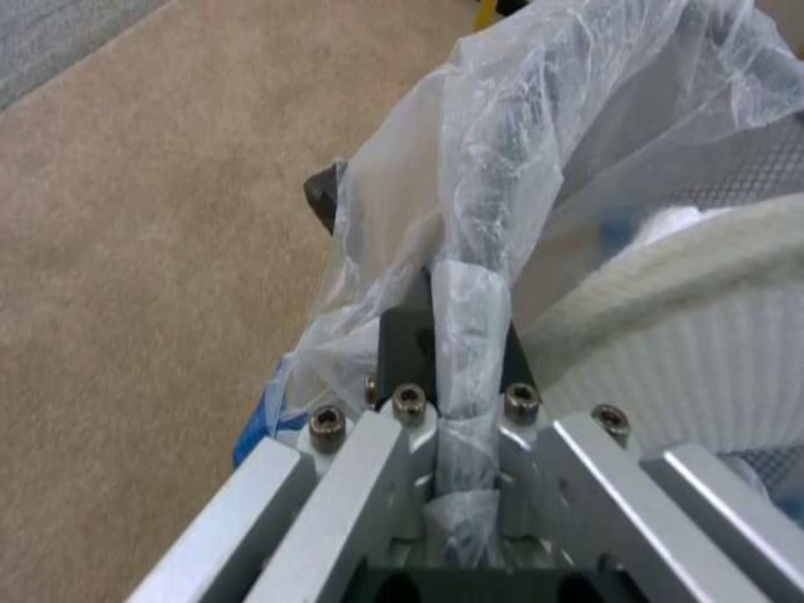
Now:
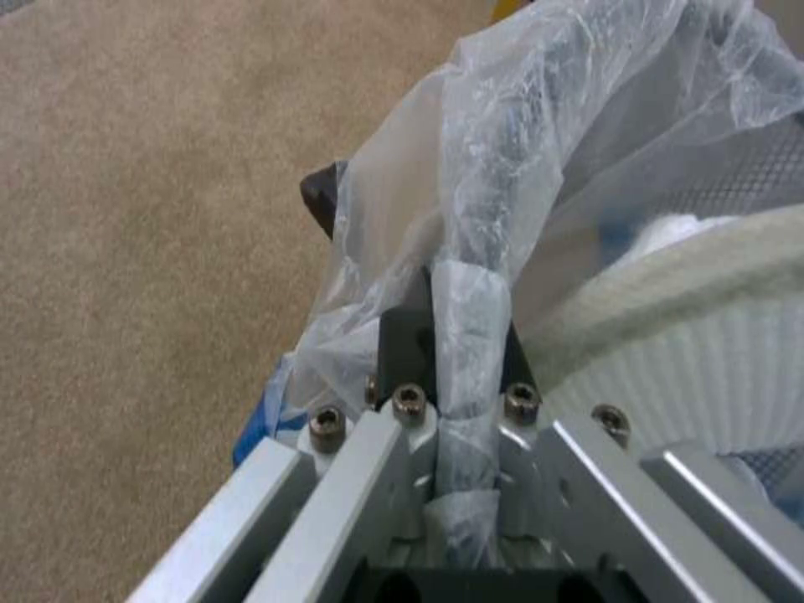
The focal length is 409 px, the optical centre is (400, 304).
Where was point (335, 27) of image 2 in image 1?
[337, 51]
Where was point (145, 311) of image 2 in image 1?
[216, 280]
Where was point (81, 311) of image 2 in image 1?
[169, 282]
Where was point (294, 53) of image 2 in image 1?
[306, 75]
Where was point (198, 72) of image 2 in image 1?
[231, 96]
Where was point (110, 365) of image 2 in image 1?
[196, 319]
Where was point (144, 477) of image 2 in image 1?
[232, 394]
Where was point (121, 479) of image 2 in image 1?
[215, 396]
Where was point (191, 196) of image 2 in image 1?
[239, 194]
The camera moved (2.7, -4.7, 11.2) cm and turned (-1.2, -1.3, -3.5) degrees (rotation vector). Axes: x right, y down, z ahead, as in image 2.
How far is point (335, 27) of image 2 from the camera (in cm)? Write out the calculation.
Match in image 1: (337, 51)
Lens distortion: small, but non-square pixels can throw off triangulation
Estimated depth ≈ 66.7 cm
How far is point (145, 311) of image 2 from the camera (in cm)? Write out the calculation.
Match in image 1: (216, 280)
Lens distortion: small
With the camera's turn undone = (216, 280) rotated by (1.2, 1.3, 3.5) degrees = (229, 261)
Disparity in x = 229 − 145 = 84 px
Pixels from centre = 229 − 400 = -171 px
Depth = (focal length × move right − pixels from centre × move ahead) ÷ disparity = (409 × 2.7 − (-171) × 11.2) ÷ 84 = (1104.3 − (-1915.2)) ÷ 84 = 3019.5 ÷ 84 = 35.9 cm
